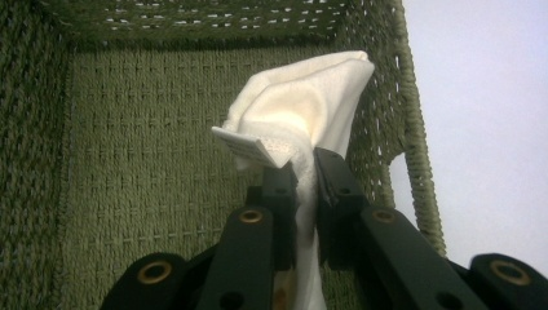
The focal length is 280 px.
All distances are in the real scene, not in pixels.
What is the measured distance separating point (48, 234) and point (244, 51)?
0.23 meters

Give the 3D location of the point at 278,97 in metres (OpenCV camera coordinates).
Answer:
(0.002, -0.023, 0.114)

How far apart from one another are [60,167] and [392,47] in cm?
27.4

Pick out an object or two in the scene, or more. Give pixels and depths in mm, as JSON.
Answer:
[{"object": "small label", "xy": [250, 147], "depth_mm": 92}, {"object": "white cloth", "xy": [304, 116], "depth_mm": 116}]

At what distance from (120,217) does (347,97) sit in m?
0.21

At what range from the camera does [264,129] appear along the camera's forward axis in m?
0.11

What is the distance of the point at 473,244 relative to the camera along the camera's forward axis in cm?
27.8

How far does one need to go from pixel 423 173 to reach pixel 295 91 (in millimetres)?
92

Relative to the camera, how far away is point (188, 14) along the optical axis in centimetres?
23.4

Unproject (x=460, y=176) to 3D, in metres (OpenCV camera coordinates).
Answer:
(0.193, 0.022, 0.289)

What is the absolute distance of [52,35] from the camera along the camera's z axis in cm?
22.8

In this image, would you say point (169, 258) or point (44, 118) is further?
point (44, 118)

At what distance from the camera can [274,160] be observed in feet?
0.31

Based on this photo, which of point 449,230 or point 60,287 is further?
point 449,230

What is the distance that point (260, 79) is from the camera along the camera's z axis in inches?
5.00

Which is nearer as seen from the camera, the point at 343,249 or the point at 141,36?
the point at 343,249

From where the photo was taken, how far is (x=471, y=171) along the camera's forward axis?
0.955ft

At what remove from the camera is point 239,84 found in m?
0.27
